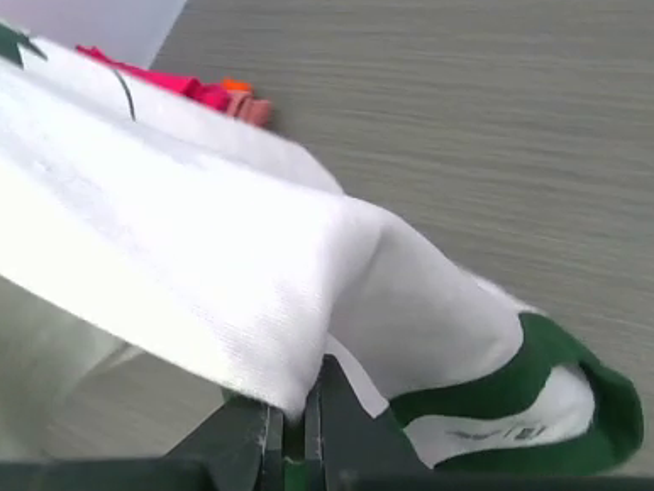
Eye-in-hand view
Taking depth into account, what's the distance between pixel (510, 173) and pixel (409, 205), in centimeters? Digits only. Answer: 8.7
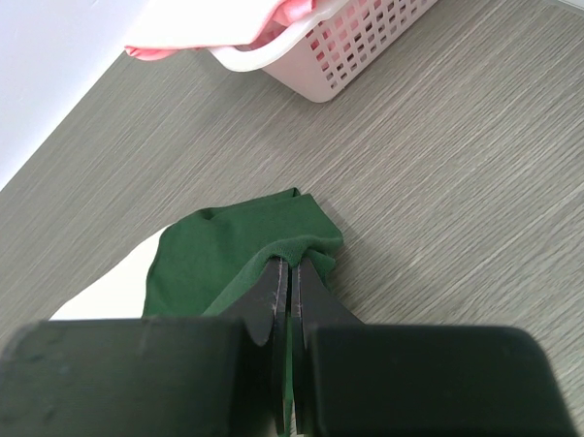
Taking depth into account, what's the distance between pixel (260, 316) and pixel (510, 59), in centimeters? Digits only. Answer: 27.1
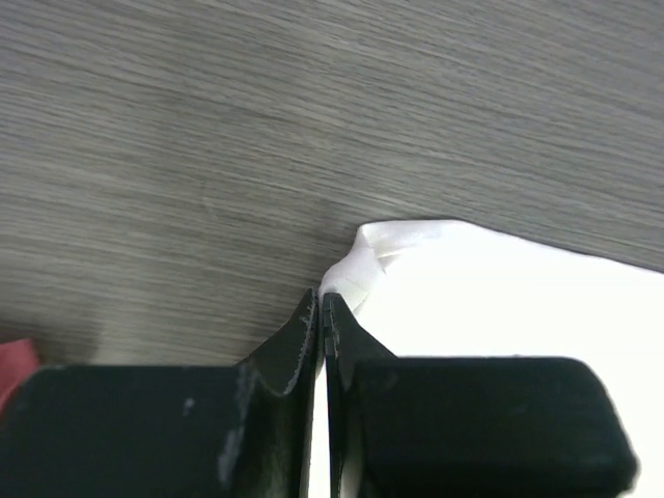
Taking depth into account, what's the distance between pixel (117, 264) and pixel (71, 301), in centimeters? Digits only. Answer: 2.4
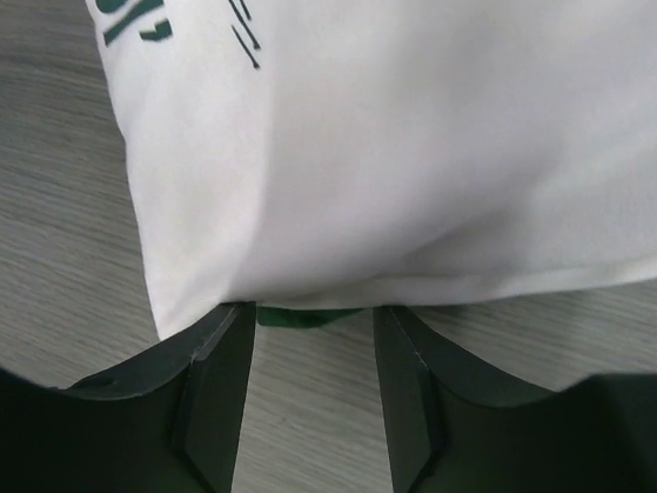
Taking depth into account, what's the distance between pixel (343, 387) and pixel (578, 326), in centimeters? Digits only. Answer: 7.7
